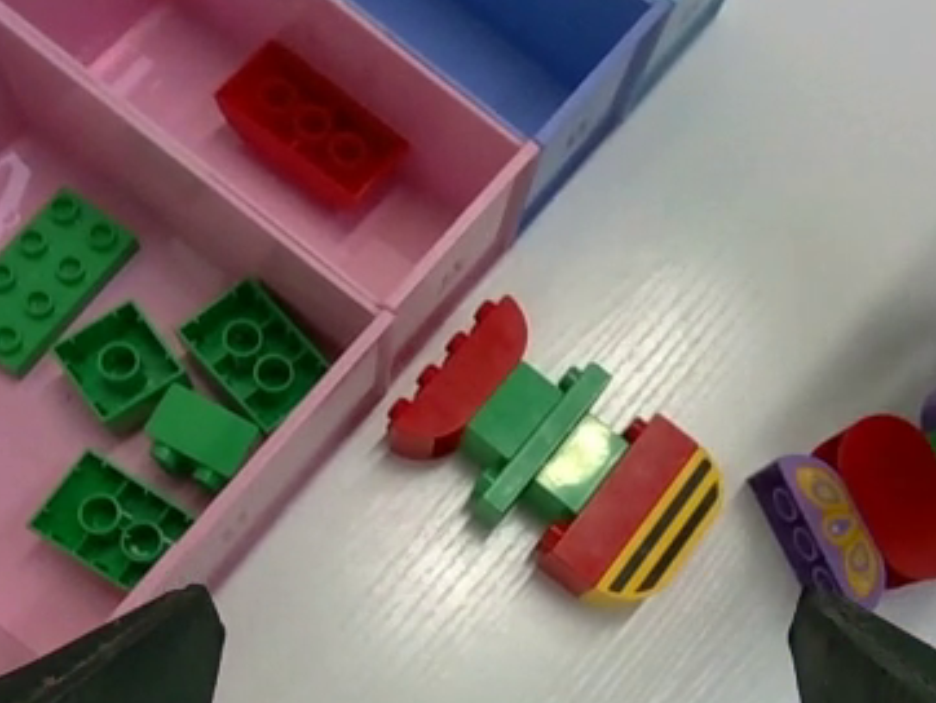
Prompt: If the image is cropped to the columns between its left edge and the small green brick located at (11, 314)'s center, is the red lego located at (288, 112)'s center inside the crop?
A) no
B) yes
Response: A)

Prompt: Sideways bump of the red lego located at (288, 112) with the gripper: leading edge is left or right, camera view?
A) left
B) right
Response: A)

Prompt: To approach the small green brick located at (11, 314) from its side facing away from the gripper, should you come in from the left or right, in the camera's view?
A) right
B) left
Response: B)

